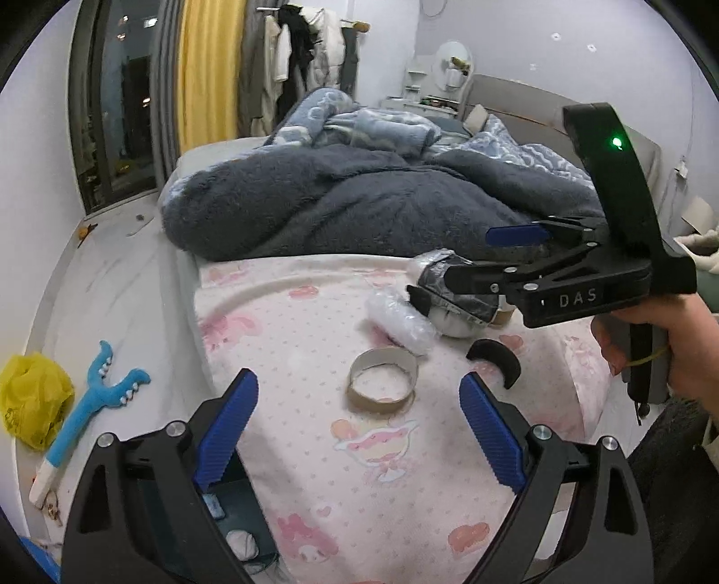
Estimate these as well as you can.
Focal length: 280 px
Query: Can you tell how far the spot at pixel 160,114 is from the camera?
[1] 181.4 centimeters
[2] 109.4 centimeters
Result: 2
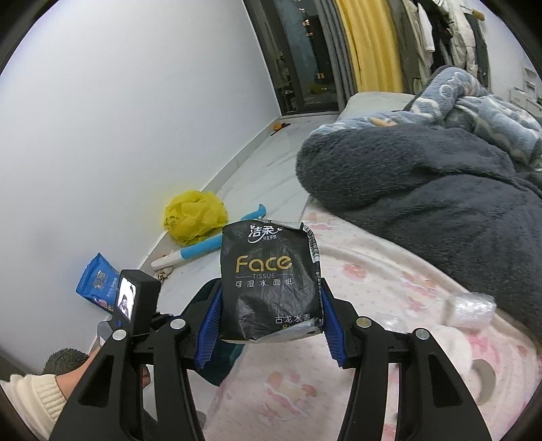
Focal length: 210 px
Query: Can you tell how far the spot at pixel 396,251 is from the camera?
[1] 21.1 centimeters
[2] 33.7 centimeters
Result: 1
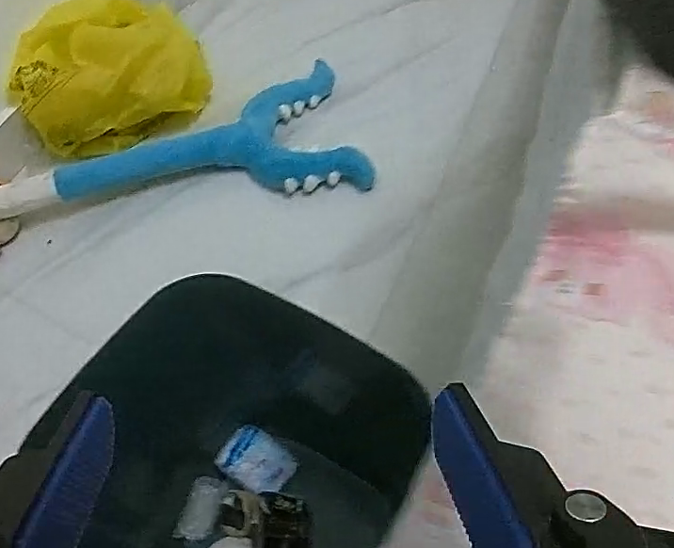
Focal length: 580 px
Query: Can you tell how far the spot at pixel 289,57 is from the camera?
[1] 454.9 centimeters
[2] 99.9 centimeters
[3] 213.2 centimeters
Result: 2
